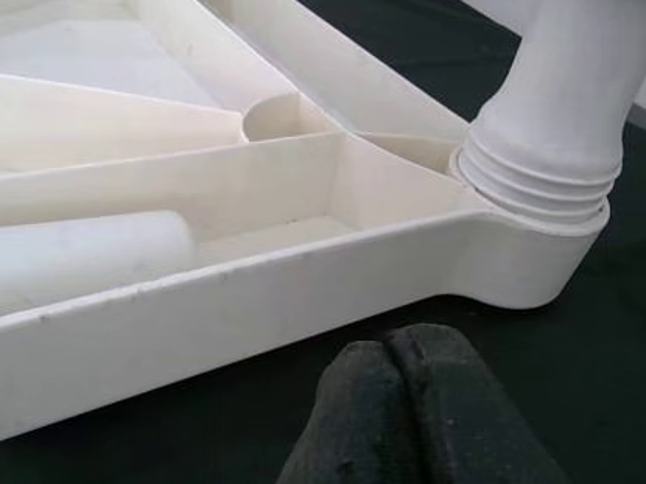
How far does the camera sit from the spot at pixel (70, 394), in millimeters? 153 millimeters
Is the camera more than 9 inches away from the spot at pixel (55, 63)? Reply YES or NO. YES
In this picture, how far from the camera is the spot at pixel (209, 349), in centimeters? 17.1 centimeters
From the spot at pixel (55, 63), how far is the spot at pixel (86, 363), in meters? 0.205 meters
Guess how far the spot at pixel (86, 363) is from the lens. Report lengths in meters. 0.149 meters
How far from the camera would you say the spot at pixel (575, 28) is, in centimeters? 18.5 centimeters
